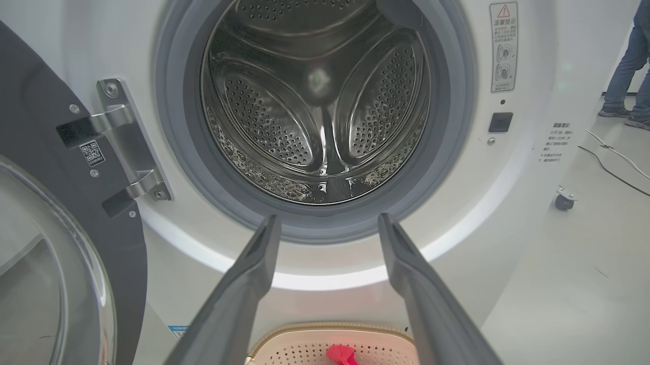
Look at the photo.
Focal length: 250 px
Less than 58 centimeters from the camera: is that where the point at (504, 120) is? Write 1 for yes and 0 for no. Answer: 1
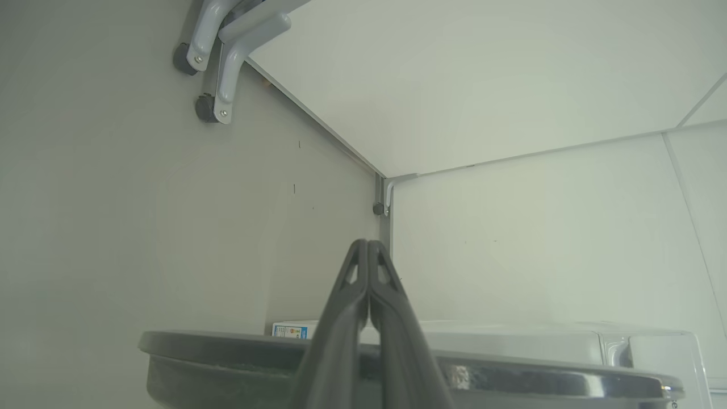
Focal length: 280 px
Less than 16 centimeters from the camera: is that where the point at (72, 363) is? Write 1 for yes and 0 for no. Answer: 0
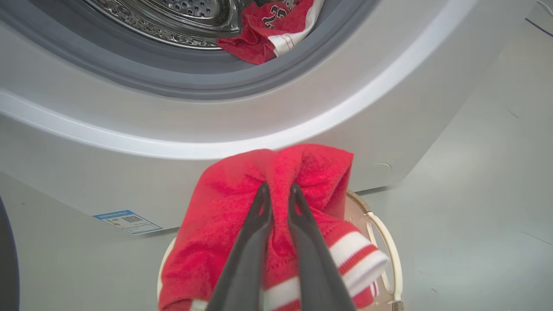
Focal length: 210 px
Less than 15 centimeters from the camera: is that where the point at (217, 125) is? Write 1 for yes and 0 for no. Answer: 0
